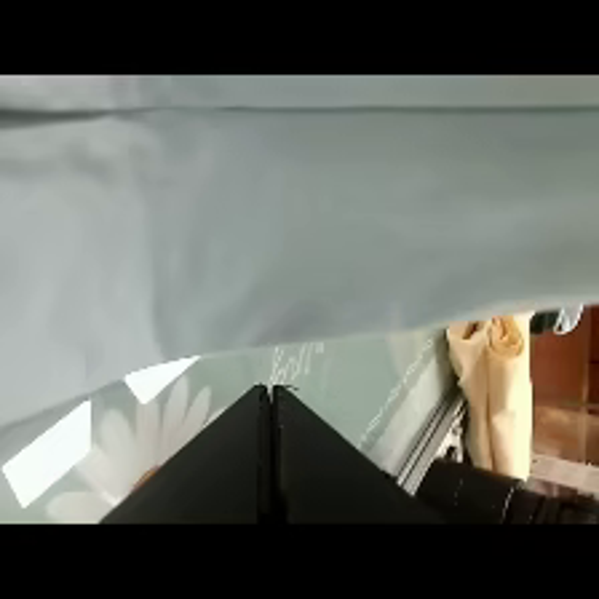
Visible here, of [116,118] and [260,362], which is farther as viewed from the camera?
[260,362]

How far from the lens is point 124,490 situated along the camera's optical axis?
11.32 inches

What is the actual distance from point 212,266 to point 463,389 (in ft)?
1.220

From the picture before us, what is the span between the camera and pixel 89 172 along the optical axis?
0.253m

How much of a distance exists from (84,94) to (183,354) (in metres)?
0.124

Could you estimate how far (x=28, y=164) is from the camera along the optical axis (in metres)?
0.232

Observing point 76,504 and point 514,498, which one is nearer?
point 76,504

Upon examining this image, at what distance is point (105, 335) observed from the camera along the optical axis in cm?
26.8

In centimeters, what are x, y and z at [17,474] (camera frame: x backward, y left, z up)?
(-24.2, 9.9, -6.2)

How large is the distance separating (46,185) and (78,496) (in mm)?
127

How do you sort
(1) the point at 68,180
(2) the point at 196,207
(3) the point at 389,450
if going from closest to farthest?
(1) the point at 68,180
(2) the point at 196,207
(3) the point at 389,450

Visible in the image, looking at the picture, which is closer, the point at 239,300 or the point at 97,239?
the point at 97,239

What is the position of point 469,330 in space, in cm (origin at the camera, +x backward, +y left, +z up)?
(-58.5, -17.3, -1.9)

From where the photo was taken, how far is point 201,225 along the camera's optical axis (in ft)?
0.996

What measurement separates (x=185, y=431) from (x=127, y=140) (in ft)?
0.461

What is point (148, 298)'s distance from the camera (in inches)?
11.23

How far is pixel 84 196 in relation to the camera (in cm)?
25.2

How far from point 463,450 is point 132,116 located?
1.634 feet

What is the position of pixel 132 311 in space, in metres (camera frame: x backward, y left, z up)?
(-0.279, 0.064, -0.001)

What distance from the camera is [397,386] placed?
0.512 m

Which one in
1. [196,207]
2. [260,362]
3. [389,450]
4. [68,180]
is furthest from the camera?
[389,450]

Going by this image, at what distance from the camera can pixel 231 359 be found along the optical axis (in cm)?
33.8

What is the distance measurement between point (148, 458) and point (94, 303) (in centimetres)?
8.1
